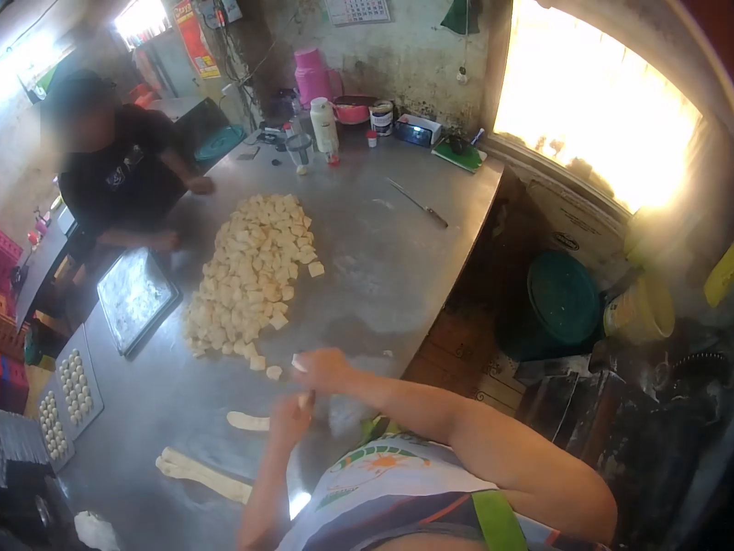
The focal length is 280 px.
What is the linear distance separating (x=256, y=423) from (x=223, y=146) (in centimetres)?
196.2

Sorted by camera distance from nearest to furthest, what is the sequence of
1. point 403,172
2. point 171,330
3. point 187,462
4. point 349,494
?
point 349,494, point 187,462, point 171,330, point 403,172

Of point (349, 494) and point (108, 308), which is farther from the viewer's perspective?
point (108, 308)

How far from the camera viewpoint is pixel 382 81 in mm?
1018

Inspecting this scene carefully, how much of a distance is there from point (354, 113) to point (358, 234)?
59.6cm

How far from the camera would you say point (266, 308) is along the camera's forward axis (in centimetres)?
75.1

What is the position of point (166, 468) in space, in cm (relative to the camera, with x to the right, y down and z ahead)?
(-55.8, 56.2, 51.3)

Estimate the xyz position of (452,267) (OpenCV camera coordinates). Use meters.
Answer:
(0.255, -0.024, 0.817)

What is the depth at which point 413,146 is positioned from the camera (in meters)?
1.10

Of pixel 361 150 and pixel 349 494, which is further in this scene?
pixel 361 150

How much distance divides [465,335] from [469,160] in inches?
33.56

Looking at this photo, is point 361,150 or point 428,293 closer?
point 428,293

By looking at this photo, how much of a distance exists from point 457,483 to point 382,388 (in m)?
0.26

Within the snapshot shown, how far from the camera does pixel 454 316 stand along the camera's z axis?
1.40 meters

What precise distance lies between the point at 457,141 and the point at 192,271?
1.16m

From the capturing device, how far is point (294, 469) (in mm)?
565

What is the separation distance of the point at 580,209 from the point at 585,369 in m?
0.65

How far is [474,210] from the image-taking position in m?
0.91

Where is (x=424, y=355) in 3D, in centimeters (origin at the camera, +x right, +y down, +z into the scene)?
(32.0, 43.3, 147.5)

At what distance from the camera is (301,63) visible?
0.92m

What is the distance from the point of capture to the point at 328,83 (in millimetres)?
1024

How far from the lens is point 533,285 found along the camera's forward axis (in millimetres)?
1150

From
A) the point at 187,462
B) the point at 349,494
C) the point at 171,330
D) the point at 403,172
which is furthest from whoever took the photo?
the point at 403,172
